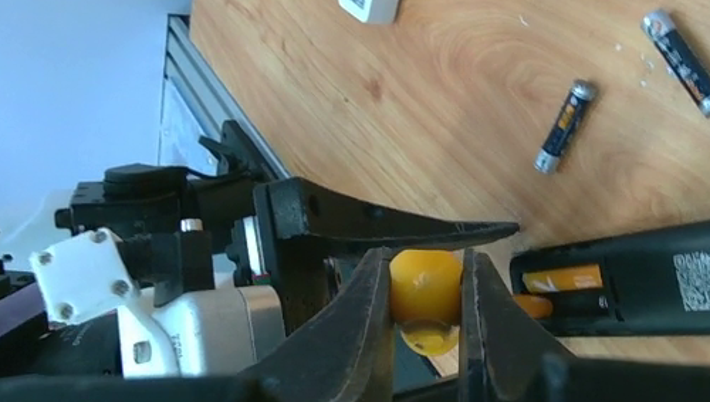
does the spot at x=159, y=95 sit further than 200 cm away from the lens No
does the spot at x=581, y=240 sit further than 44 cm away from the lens No
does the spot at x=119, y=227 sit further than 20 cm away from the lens Yes
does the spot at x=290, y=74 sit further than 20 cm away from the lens Yes
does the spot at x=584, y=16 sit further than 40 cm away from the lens No
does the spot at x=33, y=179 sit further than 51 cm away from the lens Yes
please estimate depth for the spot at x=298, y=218 Approximately 20.6 cm
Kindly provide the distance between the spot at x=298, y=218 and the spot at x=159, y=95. Approximately 61.3 cm
